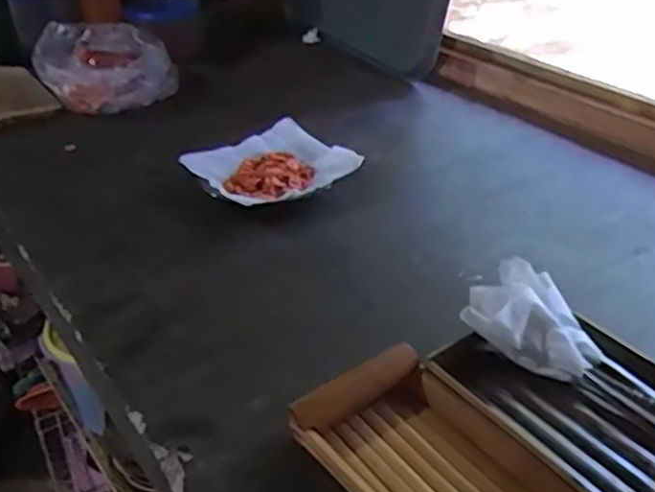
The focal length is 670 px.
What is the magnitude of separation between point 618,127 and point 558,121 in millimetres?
100

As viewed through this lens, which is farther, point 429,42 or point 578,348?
point 429,42

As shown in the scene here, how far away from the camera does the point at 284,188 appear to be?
870mm

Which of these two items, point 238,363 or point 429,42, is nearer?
point 238,363

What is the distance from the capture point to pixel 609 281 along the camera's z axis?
0.72 m

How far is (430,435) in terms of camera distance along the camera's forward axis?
21.45 inches

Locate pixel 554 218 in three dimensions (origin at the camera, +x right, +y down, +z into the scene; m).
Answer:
(0.287, -0.035, 0.846)

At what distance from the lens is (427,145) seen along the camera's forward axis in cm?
100.2

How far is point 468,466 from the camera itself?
52.5 centimetres

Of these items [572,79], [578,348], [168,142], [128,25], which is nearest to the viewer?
[578,348]

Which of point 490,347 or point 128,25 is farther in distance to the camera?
point 128,25

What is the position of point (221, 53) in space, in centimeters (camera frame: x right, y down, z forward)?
(-22.1, -40.1, 140.9)

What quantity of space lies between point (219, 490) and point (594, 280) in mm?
452

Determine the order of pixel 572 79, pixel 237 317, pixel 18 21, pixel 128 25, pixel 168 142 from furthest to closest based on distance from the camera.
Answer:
pixel 18 21 > pixel 128 25 > pixel 572 79 > pixel 168 142 > pixel 237 317

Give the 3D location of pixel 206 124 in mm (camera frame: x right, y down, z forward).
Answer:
(-182, -183, 1015)

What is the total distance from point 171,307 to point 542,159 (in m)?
0.61

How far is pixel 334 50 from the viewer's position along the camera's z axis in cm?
142.9

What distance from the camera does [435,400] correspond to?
1.849ft

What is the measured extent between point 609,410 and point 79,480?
1413 mm

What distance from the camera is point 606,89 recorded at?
3.461ft

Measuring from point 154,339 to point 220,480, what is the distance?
167mm

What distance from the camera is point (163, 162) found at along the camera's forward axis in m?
0.96

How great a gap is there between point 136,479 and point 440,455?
0.49 metres
